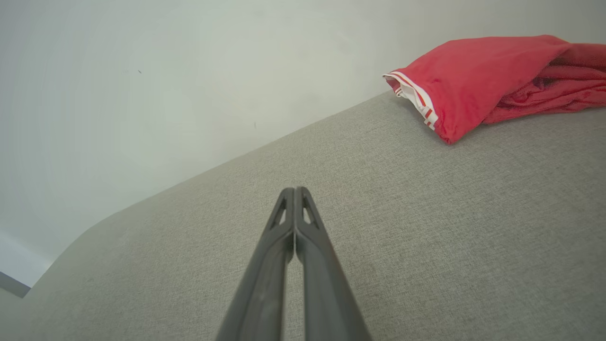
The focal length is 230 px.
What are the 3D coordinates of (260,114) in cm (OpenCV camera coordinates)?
(-11.4, -20.1, 63.6)

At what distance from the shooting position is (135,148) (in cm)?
67.8

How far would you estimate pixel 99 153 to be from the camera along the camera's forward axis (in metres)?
0.683

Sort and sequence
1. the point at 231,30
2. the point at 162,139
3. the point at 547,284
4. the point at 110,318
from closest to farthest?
the point at 547,284 → the point at 110,318 → the point at 231,30 → the point at 162,139

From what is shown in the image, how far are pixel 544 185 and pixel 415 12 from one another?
527 mm

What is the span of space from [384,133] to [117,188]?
846mm

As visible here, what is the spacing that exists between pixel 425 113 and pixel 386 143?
0.182 feet

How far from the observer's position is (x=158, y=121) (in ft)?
2.097

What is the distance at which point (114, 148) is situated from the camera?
2.218 feet

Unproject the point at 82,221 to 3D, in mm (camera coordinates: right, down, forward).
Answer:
(-806, 125, 828)

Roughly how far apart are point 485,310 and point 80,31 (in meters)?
0.860

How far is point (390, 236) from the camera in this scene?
0.198m

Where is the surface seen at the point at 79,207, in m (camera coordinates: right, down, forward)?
(-0.781, 0.069, 0.792)

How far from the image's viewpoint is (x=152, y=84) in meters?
0.586

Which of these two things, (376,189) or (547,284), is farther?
(376,189)

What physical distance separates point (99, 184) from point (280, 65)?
0.698m

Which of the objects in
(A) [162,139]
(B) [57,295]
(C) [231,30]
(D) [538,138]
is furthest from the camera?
(A) [162,139]

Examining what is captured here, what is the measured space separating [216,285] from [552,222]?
0.287 meters

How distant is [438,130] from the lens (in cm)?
24.9

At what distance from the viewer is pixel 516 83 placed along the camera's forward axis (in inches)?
8.56

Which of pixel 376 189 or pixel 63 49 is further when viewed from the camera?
pixel 63 49

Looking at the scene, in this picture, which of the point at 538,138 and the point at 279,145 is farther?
the point at 279,145

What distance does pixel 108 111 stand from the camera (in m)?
0.619
